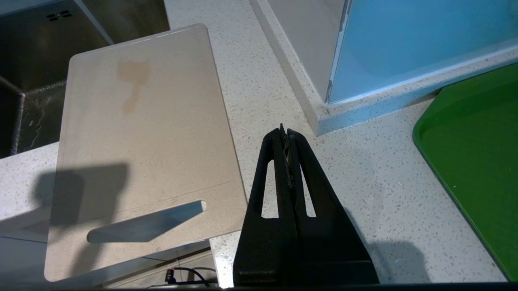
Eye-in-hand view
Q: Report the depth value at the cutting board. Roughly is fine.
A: about 0.38 m
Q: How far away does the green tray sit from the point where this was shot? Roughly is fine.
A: about 0.31 m
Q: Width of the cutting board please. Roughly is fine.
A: about 0.26 m
